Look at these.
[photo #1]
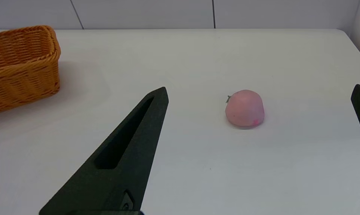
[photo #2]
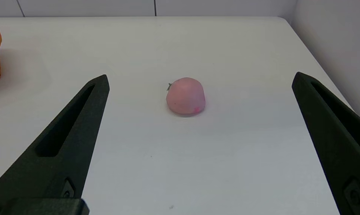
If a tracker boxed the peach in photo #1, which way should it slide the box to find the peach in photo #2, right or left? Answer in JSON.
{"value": "left"}

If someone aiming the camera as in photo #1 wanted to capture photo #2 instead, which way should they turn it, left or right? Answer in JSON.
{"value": "right"}

